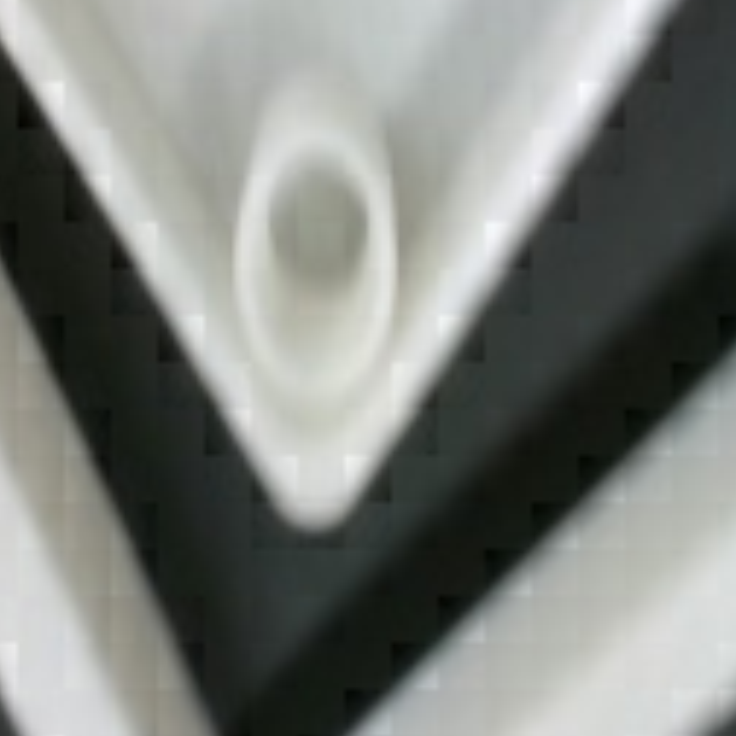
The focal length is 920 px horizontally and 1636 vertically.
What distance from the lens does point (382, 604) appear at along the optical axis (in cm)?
23.6

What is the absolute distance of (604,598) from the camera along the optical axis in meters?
0.213

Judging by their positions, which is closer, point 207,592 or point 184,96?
point 184,96

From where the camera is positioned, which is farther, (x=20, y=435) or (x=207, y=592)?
(x=207, y=592)

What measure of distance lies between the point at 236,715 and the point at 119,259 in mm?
76

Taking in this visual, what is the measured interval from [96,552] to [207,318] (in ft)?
0.169

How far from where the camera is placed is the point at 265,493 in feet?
0.748

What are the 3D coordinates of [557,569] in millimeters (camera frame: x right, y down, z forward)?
(45, 27, 226)

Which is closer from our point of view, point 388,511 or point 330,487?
point 330,487

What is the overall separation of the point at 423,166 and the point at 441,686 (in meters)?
0.074

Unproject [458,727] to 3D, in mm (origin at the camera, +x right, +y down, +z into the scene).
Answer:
(21, 47, 221)

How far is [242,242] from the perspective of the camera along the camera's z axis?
18.8cm

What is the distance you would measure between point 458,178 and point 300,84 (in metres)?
0.038

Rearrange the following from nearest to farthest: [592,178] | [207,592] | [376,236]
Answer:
[376,236] → [592,178] → [207,592]

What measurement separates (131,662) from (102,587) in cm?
1.2

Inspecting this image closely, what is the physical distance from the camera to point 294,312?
0.671ft

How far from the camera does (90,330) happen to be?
217mm

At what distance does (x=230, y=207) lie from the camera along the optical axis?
0.209m

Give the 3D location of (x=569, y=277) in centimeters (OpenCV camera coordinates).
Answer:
(4.7, -1.2, 21.8)

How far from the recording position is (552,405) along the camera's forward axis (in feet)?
0.738

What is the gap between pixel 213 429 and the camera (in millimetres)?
224

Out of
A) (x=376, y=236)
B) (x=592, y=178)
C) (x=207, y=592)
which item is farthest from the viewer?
(x=207, y=592)

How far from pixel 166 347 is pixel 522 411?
0.086 meters
